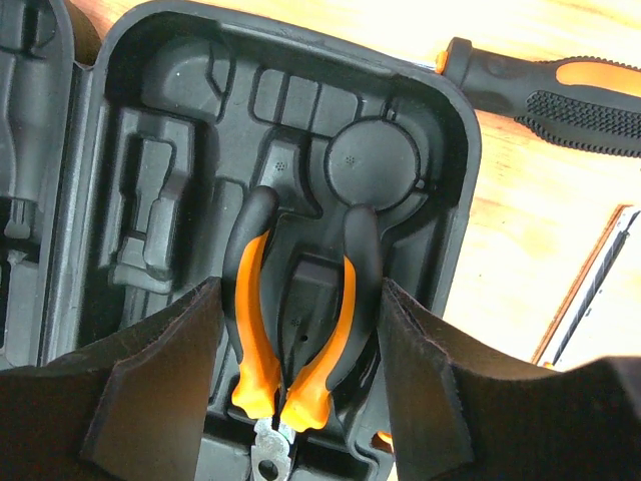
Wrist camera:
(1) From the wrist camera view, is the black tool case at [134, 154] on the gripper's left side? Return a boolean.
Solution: true
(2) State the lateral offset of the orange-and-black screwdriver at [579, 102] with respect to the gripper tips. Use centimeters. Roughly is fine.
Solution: 10 cm to the right, more or less.
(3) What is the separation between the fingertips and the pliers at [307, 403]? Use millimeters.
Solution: 42 mm, roughly.
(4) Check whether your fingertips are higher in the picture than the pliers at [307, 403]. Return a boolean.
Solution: True.
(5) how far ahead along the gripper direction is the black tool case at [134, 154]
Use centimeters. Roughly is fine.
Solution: Looks like 4 cm.
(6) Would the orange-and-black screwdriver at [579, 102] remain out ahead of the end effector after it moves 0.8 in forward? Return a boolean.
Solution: true
